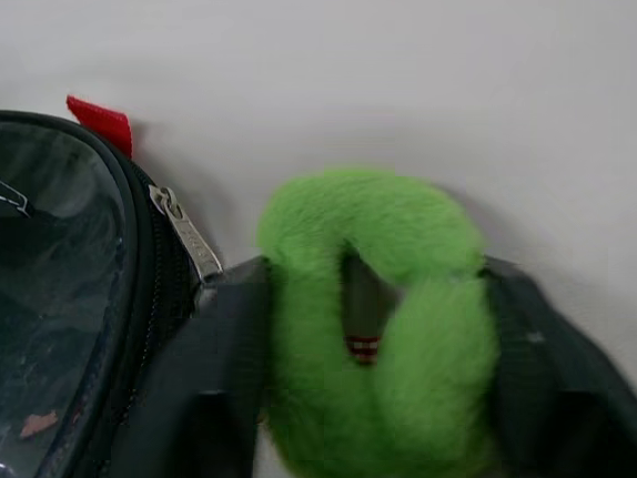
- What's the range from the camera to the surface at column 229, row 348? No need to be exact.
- 7 cm
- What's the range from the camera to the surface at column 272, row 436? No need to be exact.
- 8 cm
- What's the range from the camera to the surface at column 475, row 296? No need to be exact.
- 8 cm
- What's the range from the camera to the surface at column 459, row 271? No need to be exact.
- 8 cm
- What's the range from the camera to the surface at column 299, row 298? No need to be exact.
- 9 cm
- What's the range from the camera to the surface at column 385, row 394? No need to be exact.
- 8 cm
